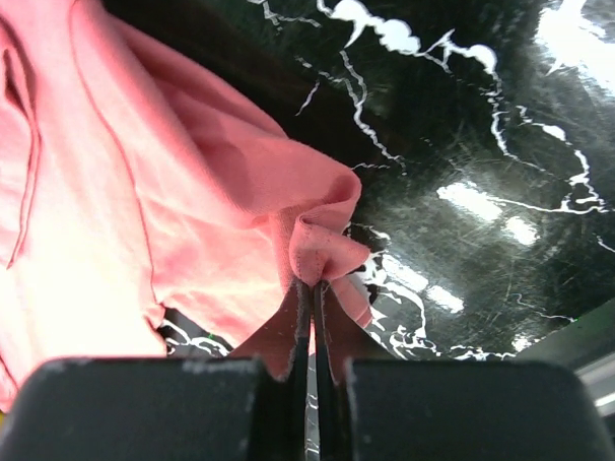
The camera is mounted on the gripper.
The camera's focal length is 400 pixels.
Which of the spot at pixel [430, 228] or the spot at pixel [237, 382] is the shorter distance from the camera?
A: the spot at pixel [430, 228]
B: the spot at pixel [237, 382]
B

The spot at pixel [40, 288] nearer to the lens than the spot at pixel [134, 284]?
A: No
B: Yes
A

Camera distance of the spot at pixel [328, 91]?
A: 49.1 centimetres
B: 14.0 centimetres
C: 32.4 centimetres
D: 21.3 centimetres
B

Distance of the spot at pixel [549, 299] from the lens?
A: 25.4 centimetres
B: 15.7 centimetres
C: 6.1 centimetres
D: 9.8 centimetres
B

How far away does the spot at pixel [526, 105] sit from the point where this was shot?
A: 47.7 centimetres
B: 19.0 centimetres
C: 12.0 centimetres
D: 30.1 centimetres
C

